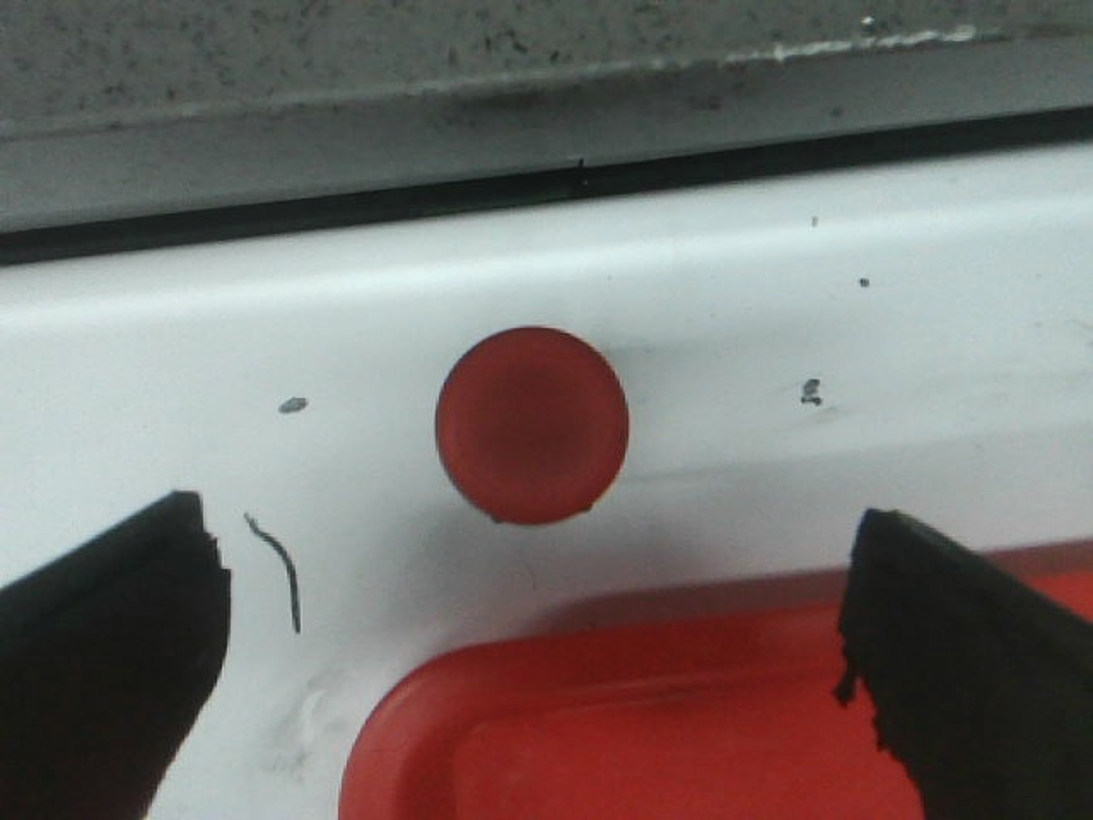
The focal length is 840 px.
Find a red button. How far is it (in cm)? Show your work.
Position in the image: (533, 422)
Edges: (531, 328), (531, 523)
Span in the image = 523 - 328 = 195 px
True span ≈ 3.8 cm
Distance = focal length · true span / span in the image = 840 · 3.8 / 195 = 16.4 cm
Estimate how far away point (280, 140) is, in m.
0.169
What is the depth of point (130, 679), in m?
0.081
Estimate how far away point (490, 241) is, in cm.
24.6
